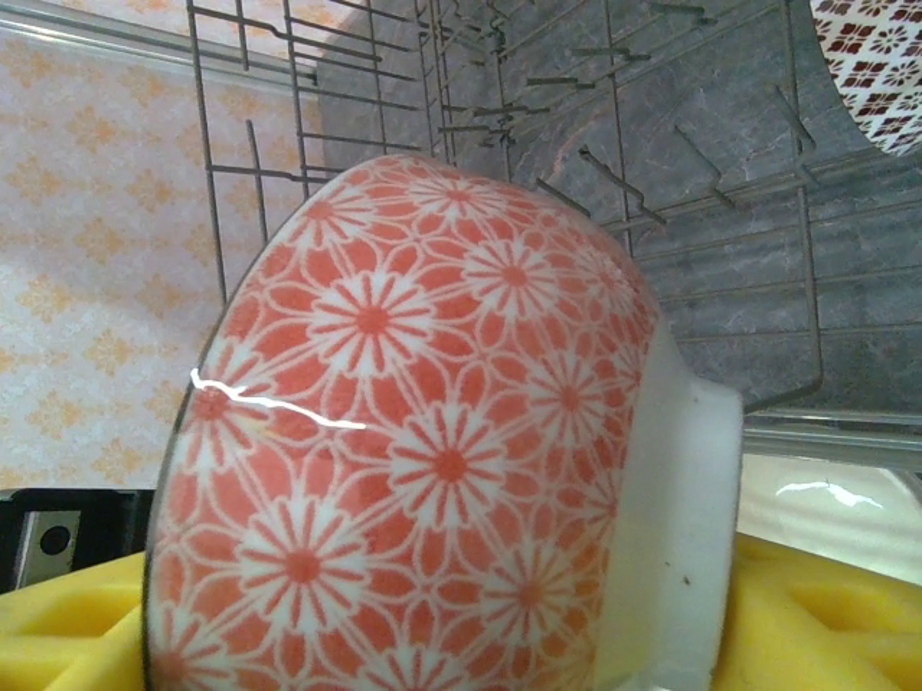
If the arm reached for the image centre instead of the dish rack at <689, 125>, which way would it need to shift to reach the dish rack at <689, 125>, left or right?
Right.
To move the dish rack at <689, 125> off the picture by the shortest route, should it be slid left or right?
Right.
